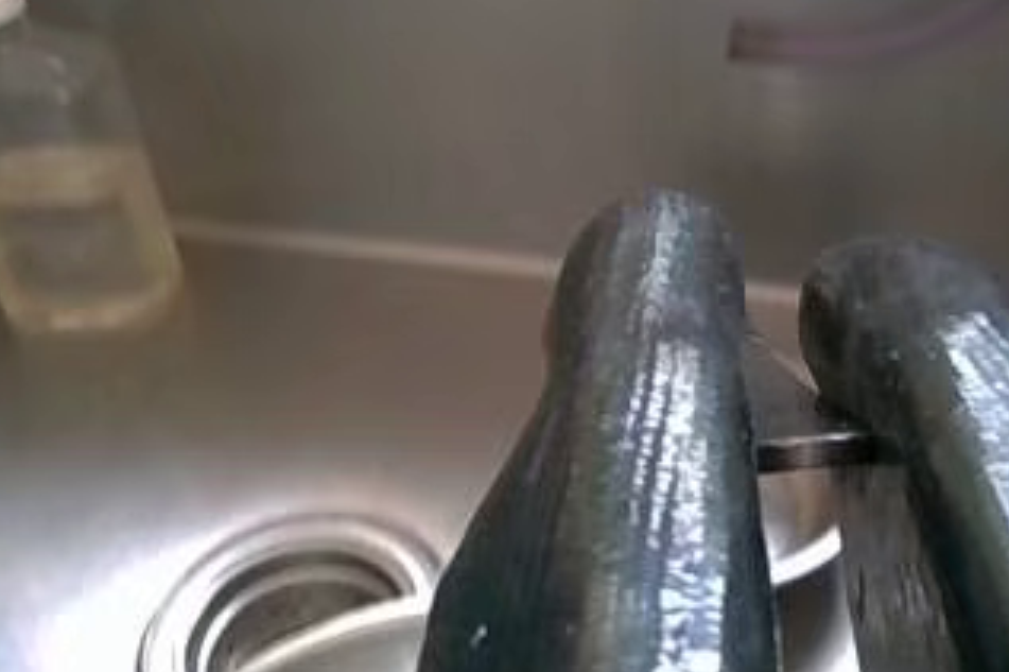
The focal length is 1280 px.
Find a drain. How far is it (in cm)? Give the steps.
Location: (284, 578)
Edge pixels: (137, 664), (397, 528)
Size in the image = √((397 - 137)² + (664 - 528)²) = 293 px
Actual size ≈ 9.8 cm
Distance from the camera = focal length × actual size / size in the image = 1280 × 9.8 / 293 = 42.8 cm
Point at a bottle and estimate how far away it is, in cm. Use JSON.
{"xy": [23, 106], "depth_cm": 51.0}
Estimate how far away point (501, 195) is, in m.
0.562
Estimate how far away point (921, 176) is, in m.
0.504
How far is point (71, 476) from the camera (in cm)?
50.1
